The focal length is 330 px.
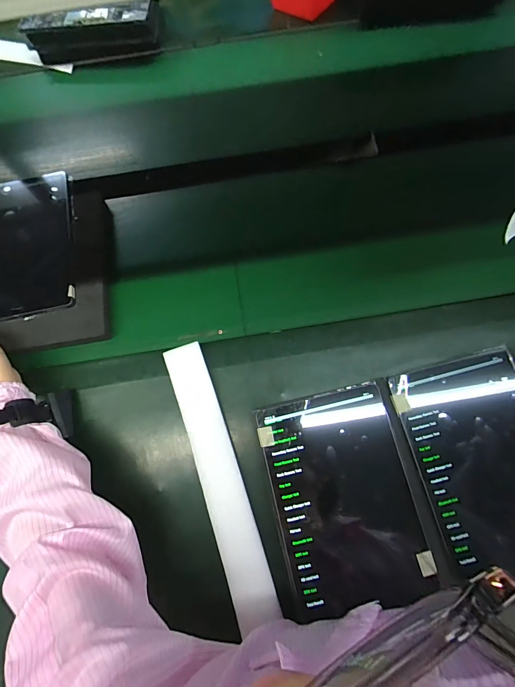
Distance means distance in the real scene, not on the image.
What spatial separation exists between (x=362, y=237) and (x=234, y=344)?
32.8cm

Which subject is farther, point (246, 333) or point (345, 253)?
point (345, 253)

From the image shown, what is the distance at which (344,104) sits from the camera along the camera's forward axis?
562 mm

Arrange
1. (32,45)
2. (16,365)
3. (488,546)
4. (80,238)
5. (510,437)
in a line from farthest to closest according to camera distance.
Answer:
(32,45) > (80,238) > (16,365) > (510,437) > (488,546)

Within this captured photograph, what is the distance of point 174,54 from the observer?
28.09 inches

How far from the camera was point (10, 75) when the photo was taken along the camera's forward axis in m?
0.73

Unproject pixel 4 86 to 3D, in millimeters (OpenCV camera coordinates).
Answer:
(-546, -553, 721)

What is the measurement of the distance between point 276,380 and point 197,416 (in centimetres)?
12.5

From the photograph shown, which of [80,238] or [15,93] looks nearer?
[80,238]

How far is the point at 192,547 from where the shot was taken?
1.395ft

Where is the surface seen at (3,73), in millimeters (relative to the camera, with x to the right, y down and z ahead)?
(-552, -586, 727)

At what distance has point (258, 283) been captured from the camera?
1.947 ft

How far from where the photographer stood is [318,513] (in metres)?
0.40

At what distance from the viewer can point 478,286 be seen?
1.855 ft

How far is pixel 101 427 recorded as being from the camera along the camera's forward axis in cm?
48.9

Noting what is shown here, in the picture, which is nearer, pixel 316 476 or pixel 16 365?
pixel 316 476

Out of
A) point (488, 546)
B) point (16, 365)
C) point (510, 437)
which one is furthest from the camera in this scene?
point (16, 365)

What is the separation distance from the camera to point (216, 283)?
1.868ft

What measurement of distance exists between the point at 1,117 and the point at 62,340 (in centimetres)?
57.8

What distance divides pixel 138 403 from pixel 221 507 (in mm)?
189

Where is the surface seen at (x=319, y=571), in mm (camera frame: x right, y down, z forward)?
(71, 260, 382)

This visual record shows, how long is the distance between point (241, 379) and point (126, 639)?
0.31 meters

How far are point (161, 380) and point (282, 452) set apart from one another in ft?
0.68
